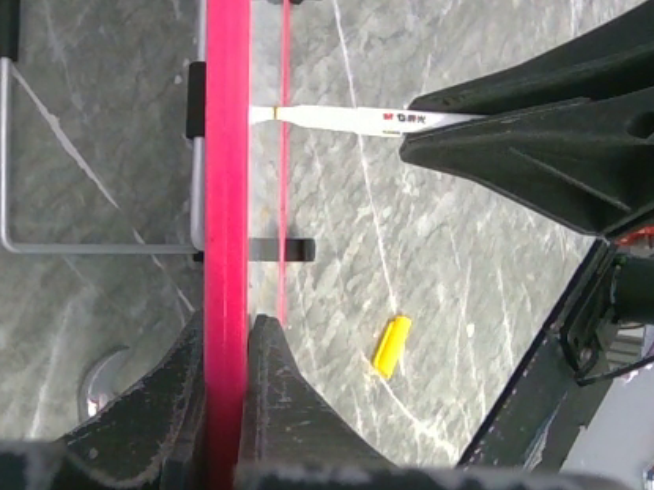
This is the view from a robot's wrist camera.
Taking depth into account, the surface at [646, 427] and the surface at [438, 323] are thirty-nine centimetres apart.
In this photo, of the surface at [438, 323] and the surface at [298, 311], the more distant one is the surface at [438, 323].
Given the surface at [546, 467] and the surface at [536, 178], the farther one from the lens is the surface at [546, 467].
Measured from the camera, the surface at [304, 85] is forty-one centimetres away.
